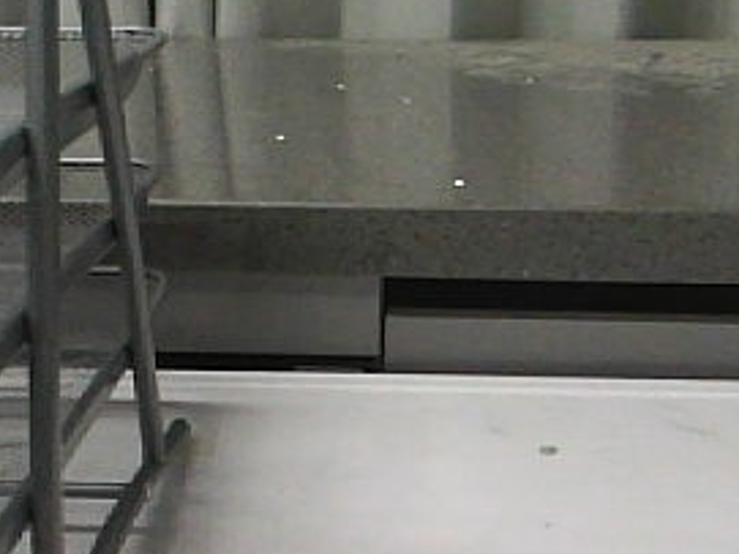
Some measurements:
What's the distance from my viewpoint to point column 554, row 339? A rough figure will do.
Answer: 705 mm.
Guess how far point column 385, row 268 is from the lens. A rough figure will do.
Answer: 685 mm.
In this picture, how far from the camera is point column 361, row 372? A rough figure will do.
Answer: 718 mm.
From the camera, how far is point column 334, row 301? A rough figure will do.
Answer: 699 mm.
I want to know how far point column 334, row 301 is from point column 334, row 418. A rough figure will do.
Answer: 71 mm.
